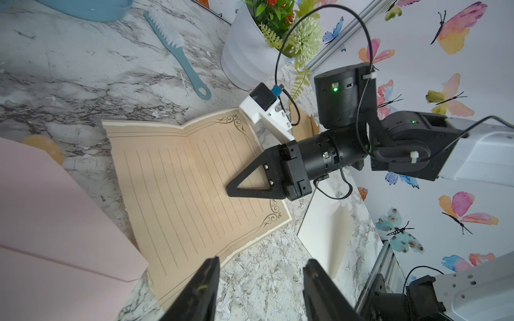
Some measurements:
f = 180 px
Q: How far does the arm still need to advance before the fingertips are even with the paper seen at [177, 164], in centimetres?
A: 15
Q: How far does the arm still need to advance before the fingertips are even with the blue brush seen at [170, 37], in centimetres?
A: 30
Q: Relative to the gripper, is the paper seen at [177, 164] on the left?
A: yes
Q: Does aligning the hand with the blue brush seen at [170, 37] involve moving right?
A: no
